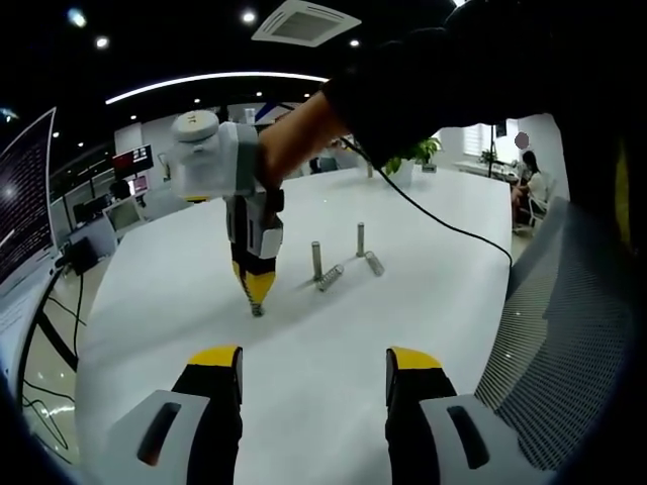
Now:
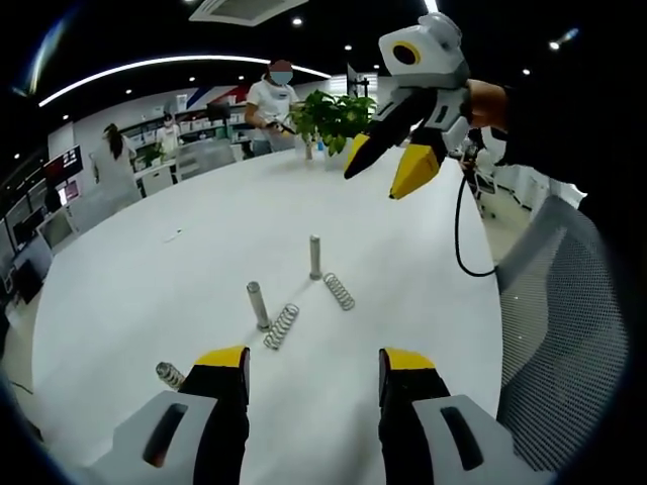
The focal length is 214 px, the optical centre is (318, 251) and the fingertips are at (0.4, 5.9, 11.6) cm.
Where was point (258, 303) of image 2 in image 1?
[317, 258]
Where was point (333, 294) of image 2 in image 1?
[370, 264]
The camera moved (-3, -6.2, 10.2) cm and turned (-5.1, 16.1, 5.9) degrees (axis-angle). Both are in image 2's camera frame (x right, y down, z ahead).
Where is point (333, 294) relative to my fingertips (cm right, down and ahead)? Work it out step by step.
Same point in image 1: (370, 264)
Lens distortion: small
With the camera's turn undone = (370, 264) rotated by (5.1, -16.1, -5.9) degrees = (309, 243)
Disparity in y = 243 - 294 = -51 px
Pixels from centre = 243 - 251 = -8 px
Depth = (focal length * move down - pixels from centre * move ahead) / disparity = (214 * (-6.2) - (-8) * 10.2) / (-51) = (-1326.8 - (-81.6)) / (-51) = -1245.2 / (-51) = 24.4 cm
Right of the camera = (x - centre x) * depth / focal length = (333 - 318) * 24.4 / 214 = 1.7 cm
Down from the camera = (y - centre y) * depth / focal length = (294 - 251) * 24.4 / 214 = 4.9 cm
From the fingertips = (right, down, depth) - fingertips = (1.7, 4.9, 24.4) - (0.4, 5.9, 11.6) = (1.3, -1.0, 12.8) cm
Between the fingers? no
